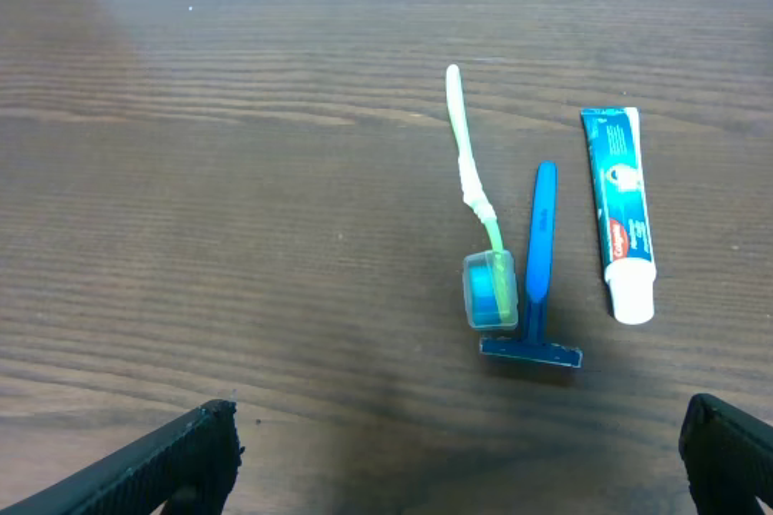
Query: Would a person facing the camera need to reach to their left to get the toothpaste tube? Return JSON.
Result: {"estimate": "yes"}
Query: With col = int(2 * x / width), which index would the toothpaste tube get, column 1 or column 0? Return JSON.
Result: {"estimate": "column 1"}
